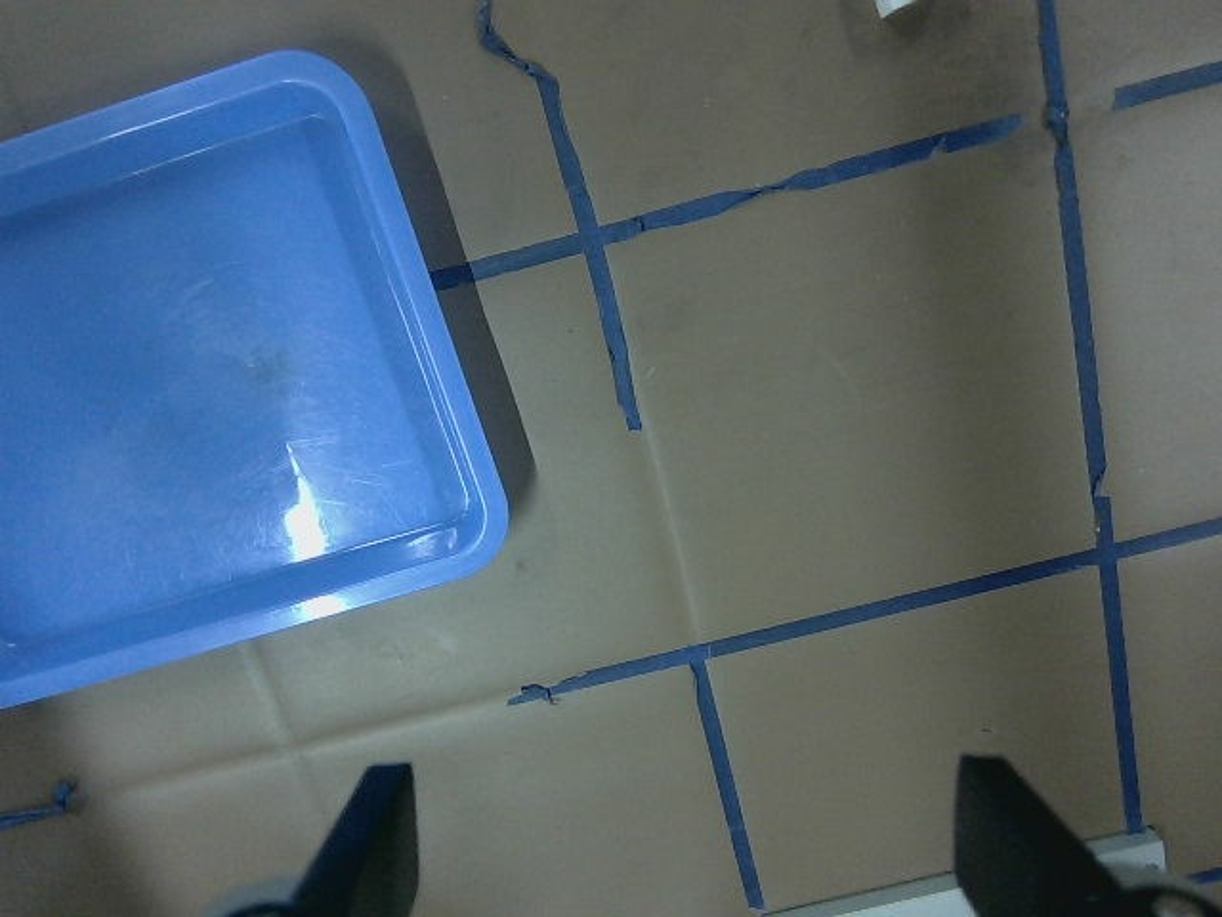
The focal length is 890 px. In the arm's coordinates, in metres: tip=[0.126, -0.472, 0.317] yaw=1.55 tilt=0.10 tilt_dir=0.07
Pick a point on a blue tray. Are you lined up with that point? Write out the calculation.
Blue tray: at (243, 449)
Where the gripper would land: (632, 440)
Error right in the image: about -0.208 m
Error up in the image: about 0.002 m
Image right, in the arm's axes = (cos(yaw), sin(yaw)) = (cos(1.55), sin(1.55)) = (0.021, 1.000)
Image up, in the arm's axes = (-sin(yaw), cos(yaw)) = (-1.000, 0.021)
Move = error right * image right + error up * image up = -0.208 * (0.021, 1.000) + 0.002 * (-1.000, 0.021) = (-0.006, -0.208) m
Goal = tip + move = (0.126, -0.472) + (-0.006, -0.208) = (0.120, -0.680) m
Distance to move = sqrt((-0.006)^2 + (-0.208)^2) = 0.208 m
Lined up (within 0.02 m)? 0.208 >= 0.02, so no
